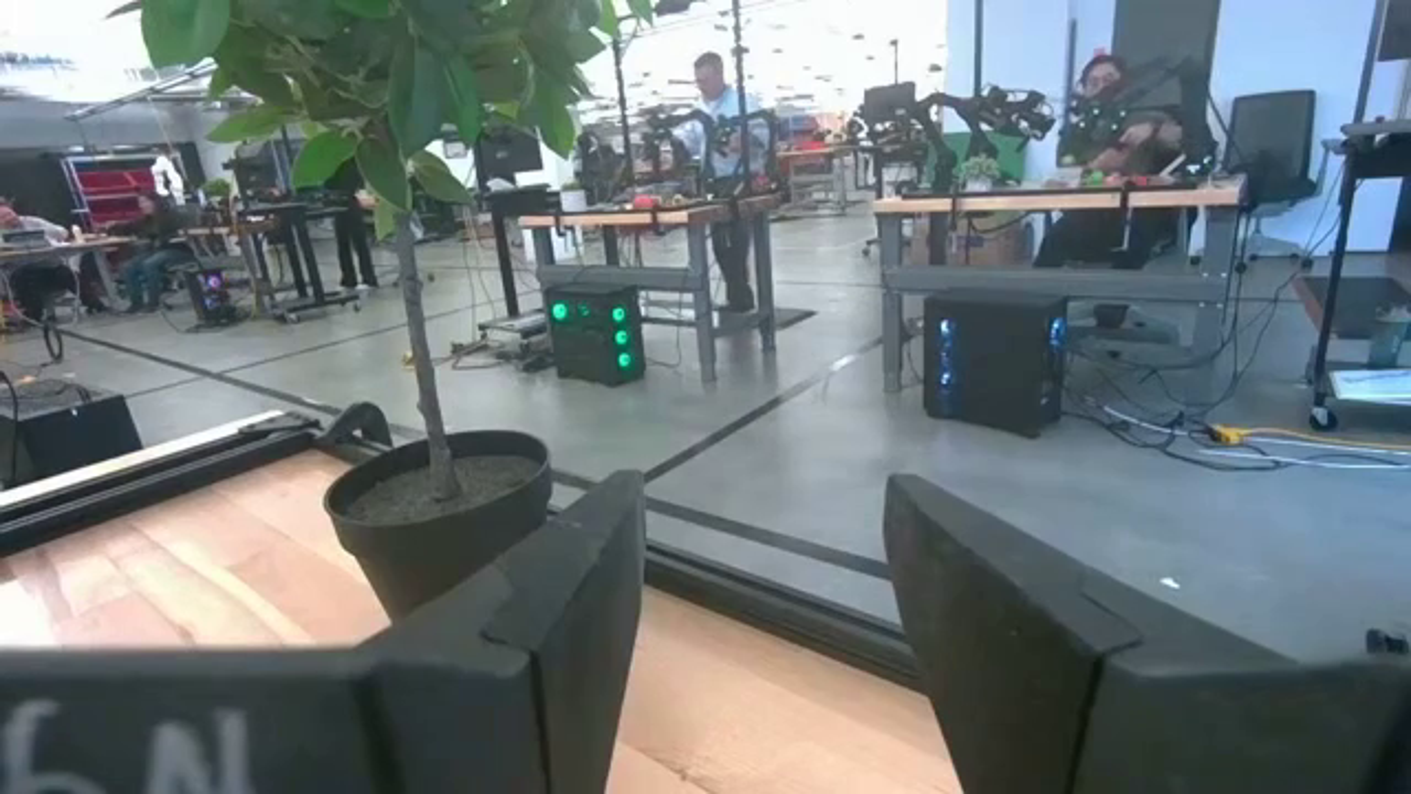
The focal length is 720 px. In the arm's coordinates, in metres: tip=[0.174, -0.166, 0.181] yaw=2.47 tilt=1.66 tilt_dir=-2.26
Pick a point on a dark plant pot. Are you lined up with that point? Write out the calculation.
Dark plant pot: pixel (419, 554)
Where the gripper would land, going straight down: below the picture
Gap right in the picture ≈ -0.155 m
Gap up in the picture ≈ 0.201 m
Picture right, in the arm's axes = (cos(yaw), sin(yaw)) = (cos(2.47), sin(2.47)) = (-0.783, 0.622)
Picture up, in the arm's axes = (-sin(yaw), cos(yaw)) = (-0.622, -0.783)
Move = gap right × picture right + gap up × picture up = -0.155 × (-0.783, 0.622) + 0.201 × (-0.622, -0.783) = (-0.004, -0.254) m
Target = tip + move = (0.174, -0.166) + (-0.004, -0.254) = (0.170, -0.420) m
Length of the move = √((-0.004)² + (-0.254)²) = 0.254 m
Lined up (within 0.02 m)? 0.254 ≥ 0.02, so no
